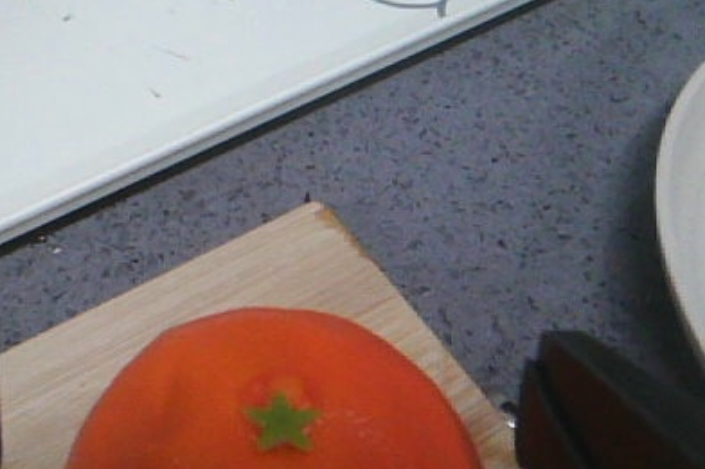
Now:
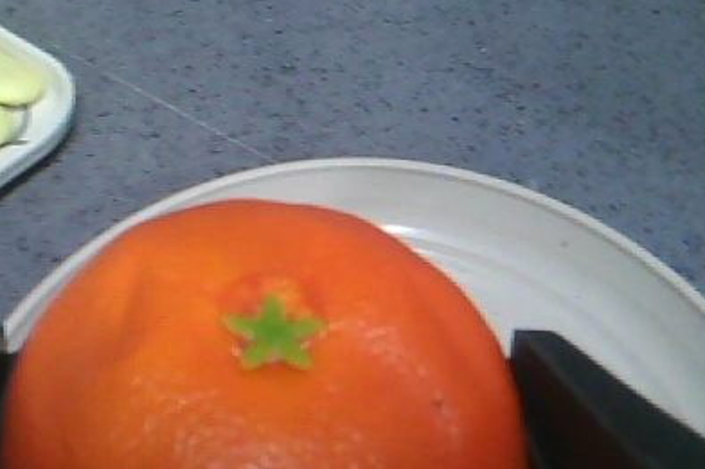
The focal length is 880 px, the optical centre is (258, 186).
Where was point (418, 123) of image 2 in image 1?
out of view
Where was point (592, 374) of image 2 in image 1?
on the gripper
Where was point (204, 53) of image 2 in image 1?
out of view
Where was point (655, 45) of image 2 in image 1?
out of view
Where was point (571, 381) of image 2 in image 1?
on the gripper
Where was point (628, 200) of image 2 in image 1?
out of view
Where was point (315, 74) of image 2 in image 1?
out of view
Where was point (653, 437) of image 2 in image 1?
on the gripper
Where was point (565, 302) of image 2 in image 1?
out of view
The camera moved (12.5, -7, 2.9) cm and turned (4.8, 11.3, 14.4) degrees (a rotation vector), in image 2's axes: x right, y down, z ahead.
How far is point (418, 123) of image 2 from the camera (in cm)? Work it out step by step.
In image 1: out of view, so can't triangulate
Depth by eye ≈ 31.2 cm
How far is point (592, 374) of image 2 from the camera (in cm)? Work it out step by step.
In image 1: it moves with the camera, so can't triangulate
Depth by eye ≈ 9.9 cm
